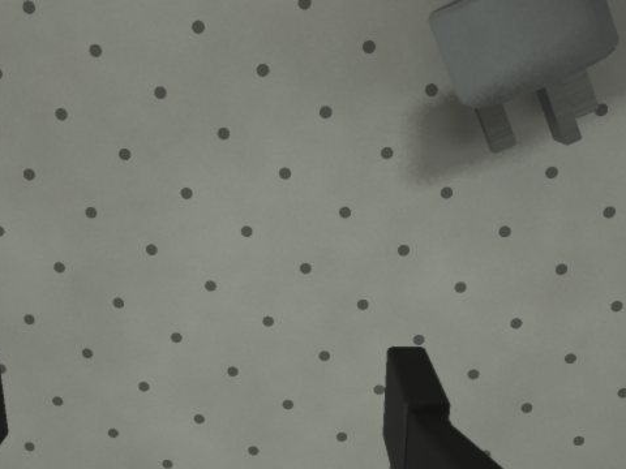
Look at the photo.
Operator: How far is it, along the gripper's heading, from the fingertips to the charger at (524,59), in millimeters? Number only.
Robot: 32
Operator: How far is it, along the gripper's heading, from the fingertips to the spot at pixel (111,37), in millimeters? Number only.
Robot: 71
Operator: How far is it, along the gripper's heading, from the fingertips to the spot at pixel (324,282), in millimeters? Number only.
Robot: 69
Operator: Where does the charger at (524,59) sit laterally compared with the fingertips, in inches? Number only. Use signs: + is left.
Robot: -2.8
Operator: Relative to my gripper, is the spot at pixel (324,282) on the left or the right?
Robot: right
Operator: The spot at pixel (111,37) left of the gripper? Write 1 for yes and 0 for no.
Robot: 1
